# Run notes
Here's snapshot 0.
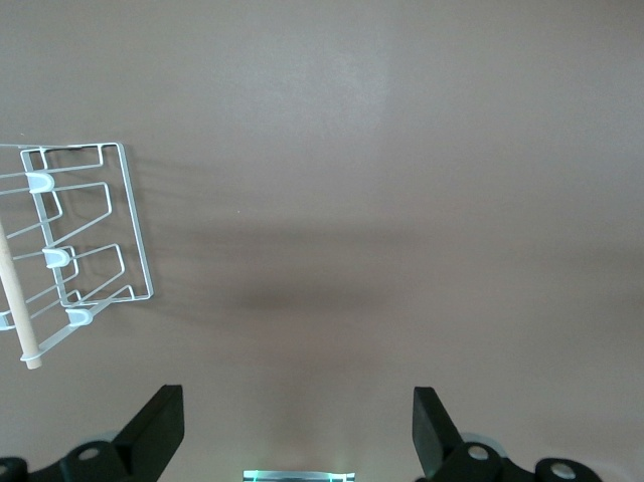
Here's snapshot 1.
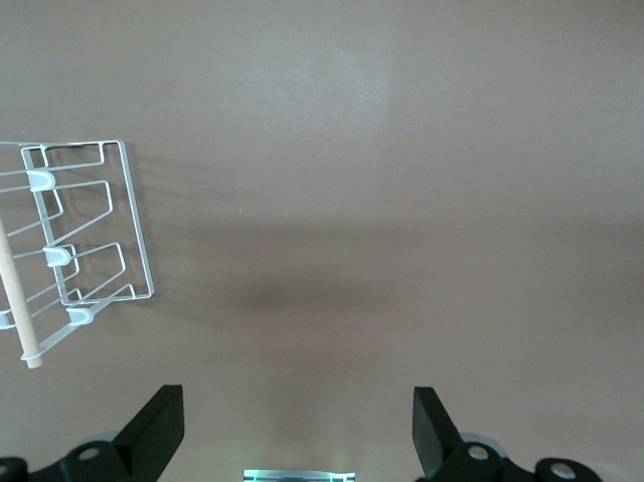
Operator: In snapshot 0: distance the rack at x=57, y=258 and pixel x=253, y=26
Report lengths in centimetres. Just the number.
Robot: 36.1
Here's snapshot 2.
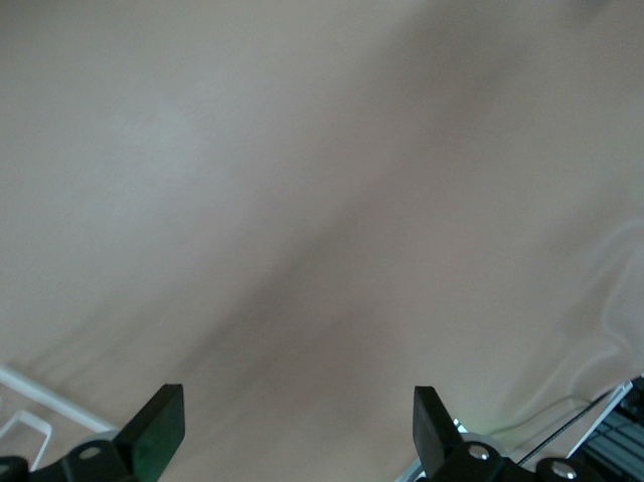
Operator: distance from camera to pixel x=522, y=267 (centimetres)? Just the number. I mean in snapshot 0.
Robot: 58.8
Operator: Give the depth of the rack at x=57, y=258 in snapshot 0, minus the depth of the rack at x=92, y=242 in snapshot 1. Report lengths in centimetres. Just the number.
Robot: -14.9
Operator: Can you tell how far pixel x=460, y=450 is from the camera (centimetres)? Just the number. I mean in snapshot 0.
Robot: 10.5
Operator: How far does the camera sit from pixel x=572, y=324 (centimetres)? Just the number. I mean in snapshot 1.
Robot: 61.2
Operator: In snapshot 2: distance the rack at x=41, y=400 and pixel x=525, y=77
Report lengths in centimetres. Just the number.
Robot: 80.1
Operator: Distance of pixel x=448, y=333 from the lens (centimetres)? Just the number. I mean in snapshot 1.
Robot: 61.3
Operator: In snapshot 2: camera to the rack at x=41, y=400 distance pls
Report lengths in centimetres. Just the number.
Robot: 47.3
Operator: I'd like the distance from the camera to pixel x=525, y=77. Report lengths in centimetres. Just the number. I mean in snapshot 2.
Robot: 59.1
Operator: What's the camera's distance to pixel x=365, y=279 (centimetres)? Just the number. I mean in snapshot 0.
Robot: 58.7
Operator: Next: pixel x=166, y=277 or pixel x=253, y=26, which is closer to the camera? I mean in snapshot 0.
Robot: pixel x=253, y=26
